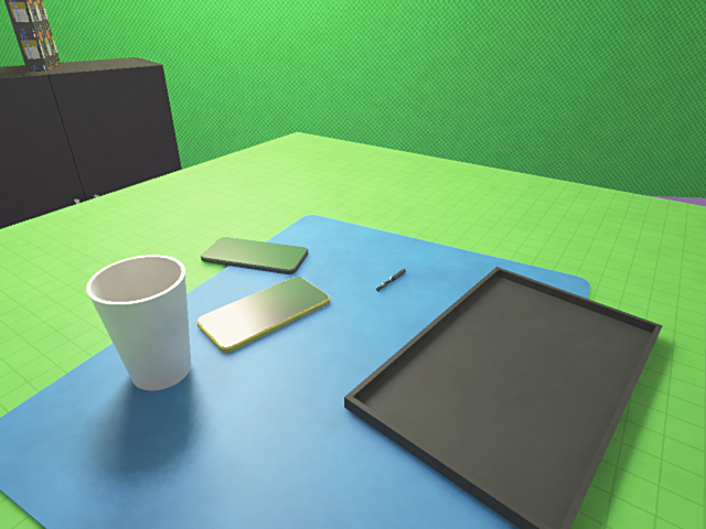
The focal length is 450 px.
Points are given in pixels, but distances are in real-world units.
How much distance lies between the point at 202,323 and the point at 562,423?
1.218ft

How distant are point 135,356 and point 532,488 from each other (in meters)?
0.344

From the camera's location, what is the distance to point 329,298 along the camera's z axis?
55.1 cm

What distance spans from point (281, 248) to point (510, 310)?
1.051ft

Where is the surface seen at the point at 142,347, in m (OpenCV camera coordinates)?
(-0.185, 0.073, 0.390)

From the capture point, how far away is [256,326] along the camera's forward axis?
0.498 metres

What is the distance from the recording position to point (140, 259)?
1.395ft

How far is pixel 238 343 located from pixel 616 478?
1.164ft

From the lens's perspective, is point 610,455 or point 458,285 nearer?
point 610,455

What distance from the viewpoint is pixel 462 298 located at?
21.46 inches

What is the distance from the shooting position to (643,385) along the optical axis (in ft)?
1.478

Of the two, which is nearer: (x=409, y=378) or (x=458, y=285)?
(x=409, y=378)

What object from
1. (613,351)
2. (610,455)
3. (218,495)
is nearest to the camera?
(218,495)

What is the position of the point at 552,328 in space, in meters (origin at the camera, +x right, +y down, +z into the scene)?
(0.221, 0.072, 0.514)

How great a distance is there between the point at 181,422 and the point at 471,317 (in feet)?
1.075

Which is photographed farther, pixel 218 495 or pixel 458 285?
pixel 458 285

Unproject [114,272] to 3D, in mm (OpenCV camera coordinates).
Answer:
(-224, 8, 414)

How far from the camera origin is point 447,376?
44.6cm

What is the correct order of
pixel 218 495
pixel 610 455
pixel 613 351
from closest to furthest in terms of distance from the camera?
pixel 218 495
pixel 610 455
pixel 613 351

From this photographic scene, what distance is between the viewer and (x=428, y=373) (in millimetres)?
450

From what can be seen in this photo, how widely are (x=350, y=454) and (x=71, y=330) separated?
355 millimetres

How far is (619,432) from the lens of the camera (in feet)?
1.314

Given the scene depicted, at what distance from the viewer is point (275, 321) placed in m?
0.507
